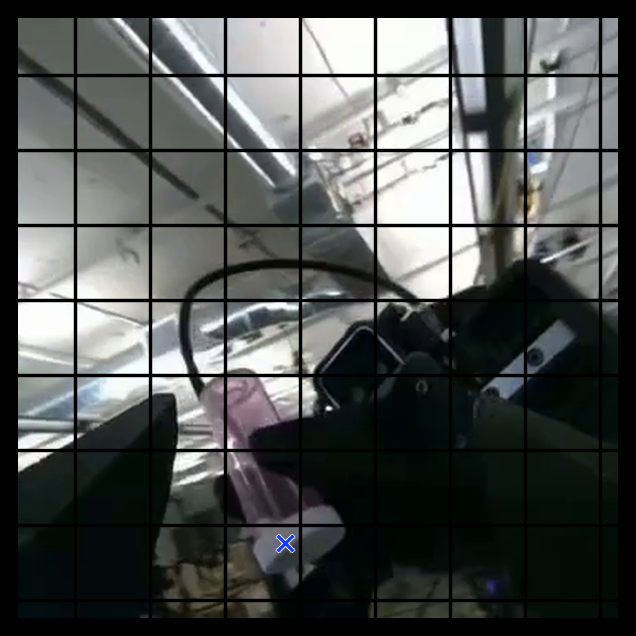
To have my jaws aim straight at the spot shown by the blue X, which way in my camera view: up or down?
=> down
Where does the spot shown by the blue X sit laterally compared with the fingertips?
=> left by 0.3 in
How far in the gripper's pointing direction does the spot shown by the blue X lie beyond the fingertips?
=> 0.8 in
